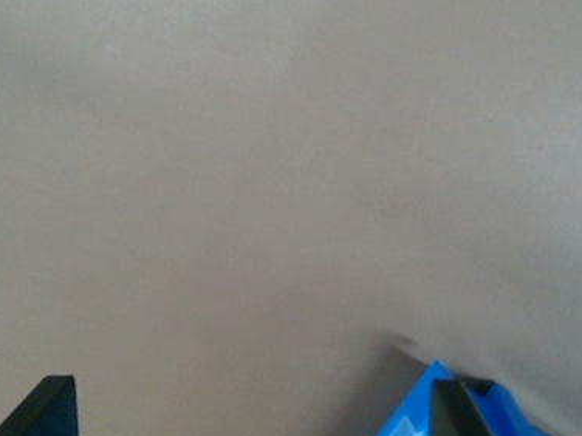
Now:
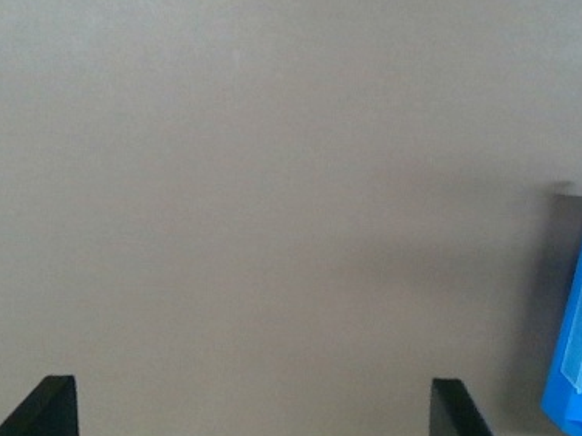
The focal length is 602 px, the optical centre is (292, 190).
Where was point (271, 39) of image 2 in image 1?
[157, 47]
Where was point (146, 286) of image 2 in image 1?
out of view
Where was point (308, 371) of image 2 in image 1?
hidden
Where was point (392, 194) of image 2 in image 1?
[221, 268]
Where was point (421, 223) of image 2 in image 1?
[240, 313]
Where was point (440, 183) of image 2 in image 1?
[276, 280]
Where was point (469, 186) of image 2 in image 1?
[306, 297]
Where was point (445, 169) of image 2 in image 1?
[287, 267]
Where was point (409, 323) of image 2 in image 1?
[186, 410]
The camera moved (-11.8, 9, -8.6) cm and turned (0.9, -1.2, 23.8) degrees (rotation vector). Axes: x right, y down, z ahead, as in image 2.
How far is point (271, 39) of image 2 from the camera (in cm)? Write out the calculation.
In image 1: (157, 47)
Lens distortion: small
Without the rotation = (157, 47) rotated by (-0.9, 1.2, -23.8) degrees = (126, 121)
Shift in x = 126 - 271 = -145 px
Pixels from centre = 126 - 292 = -166 px
Depth = (focal length * move right - pixels from centre * move ahead) / shift = (602 * (-11.8) - (-166) * (-8.6)) / (-145) = (-7103.6 - 1427.6) / (-145) = -8531.2 / (-145) = 58.8 cm
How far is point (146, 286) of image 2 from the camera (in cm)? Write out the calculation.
In image 1: out of view, so can't triangulate
Depth: about 64.1 cm
